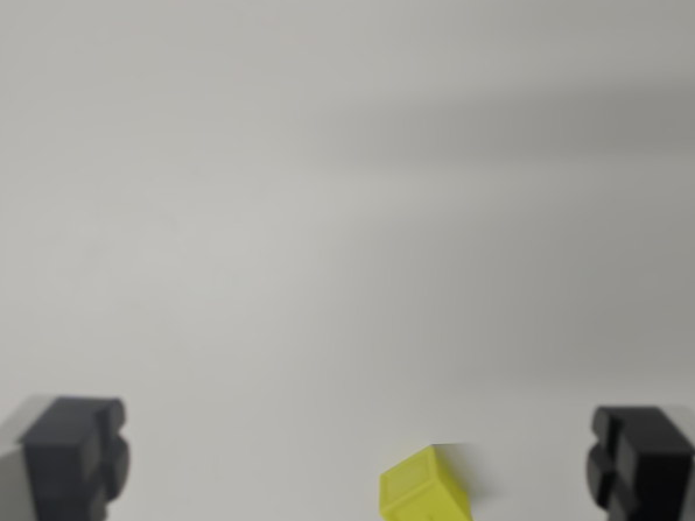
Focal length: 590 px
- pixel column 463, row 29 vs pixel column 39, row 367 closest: Pixel column 463, row 29.
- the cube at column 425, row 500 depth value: 453mm.
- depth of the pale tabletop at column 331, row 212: 478mm.
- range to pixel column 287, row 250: 486mm.
